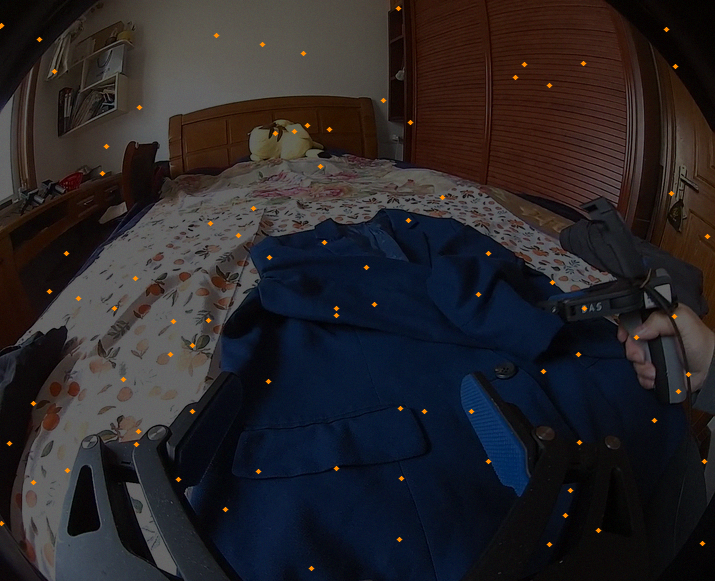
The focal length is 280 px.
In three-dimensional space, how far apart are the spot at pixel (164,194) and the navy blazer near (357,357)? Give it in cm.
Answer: about 140.6 cm
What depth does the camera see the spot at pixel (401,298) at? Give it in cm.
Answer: about 31.3 cm
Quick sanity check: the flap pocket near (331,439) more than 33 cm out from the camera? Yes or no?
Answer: no
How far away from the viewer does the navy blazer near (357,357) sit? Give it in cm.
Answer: about 24.5 cm
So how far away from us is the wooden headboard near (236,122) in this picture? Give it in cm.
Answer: about 138.9 cm
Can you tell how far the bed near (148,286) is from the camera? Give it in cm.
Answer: about 33.4 cm
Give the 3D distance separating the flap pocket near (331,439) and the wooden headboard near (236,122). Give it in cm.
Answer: about 189.3 cm
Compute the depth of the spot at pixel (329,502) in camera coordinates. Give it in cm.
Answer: about 12.7 cm
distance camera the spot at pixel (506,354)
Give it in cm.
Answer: about 22.7 cm
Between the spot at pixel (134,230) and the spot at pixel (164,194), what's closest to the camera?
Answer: the spot at pixel (134,230)
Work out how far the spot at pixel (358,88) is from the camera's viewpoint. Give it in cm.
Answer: about 157.8 cm
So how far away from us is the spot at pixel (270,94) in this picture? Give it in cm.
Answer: about 142.2 cm
